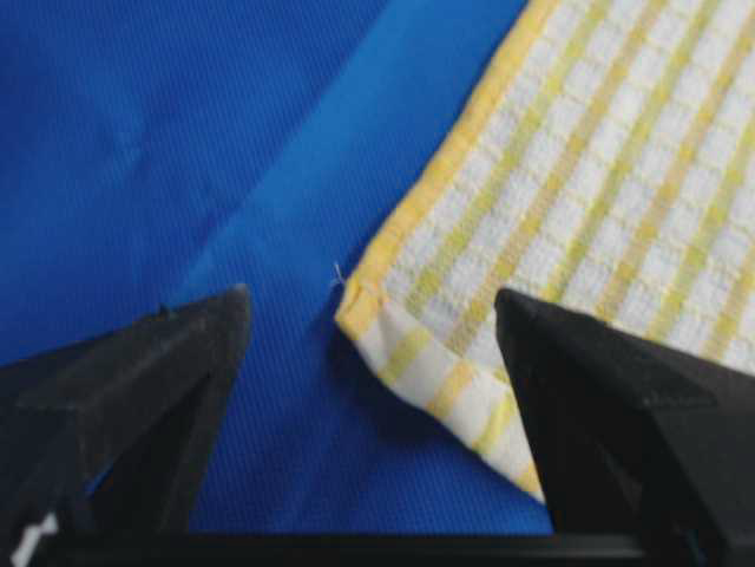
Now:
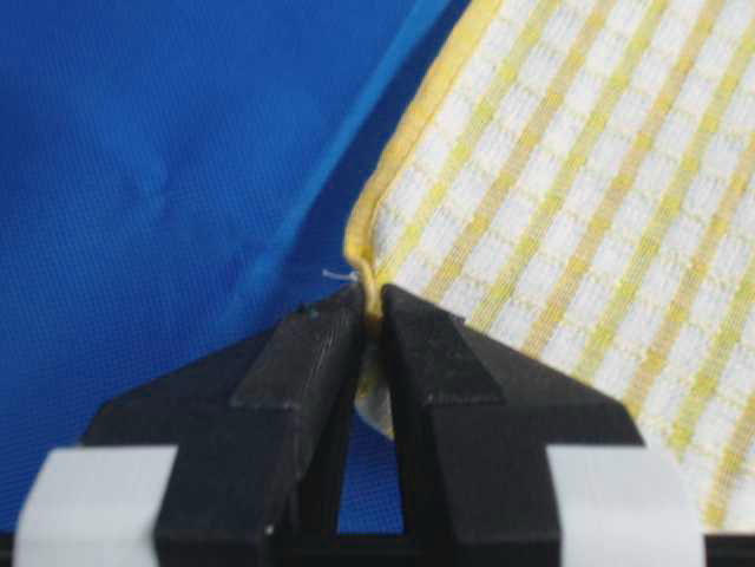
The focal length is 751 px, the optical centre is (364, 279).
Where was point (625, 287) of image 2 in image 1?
[673, 296]
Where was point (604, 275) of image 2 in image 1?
[652, 284]
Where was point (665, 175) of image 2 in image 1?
[710, 187]
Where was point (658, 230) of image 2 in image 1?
[705, 240]
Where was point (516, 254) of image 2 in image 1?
[566, 258]
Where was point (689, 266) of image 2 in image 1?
[737, 276]
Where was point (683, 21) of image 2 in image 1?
[727, 38]
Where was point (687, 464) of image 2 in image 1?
hidden
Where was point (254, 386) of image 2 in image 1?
on the gripper
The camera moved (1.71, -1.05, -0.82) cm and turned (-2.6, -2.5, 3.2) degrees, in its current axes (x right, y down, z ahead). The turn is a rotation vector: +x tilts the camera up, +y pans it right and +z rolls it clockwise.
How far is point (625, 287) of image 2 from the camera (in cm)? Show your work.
In image 1: (673, 296)
Lens distortion: small
Corrected for the turn = (673, 296) rotated by (2.6, 2.5, -3.2) degrees = (712, 243)
Disparity in x = 712 − 625 = 87 px
Pixels from centre = 712 − 364 = 348 px
Depth = (focal length × move right − pixels from centre × move ahead) ÷ disparity = (751 × 1.71 − 348 × (-0.82)) ÷ 87 = (1284.21 − (-285.36)) ÷ 87 = 1569.57 ÷ 87 = 18.0 cm
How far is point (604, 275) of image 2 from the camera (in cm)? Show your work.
In image 1: (652, 284)
Lens distortion: small
Corrected for the turn = (652, 284) rotated by (2.6, 2.5, -3.2) degrees = (689, 232)
Disparity in x = 689 − 604 = 85 px
Pixels from centre = 689 − 364 = 325 px
Depth = (focal length × move right − pixels from centre × move ahead) ÷ disparity = (751 × 1.71 − 325 × (-0.82)) ÷ 85 = (1284.21 − (-266.5)) ÷ 85 = 1550.71 ÷ 85 = 18.2 cm
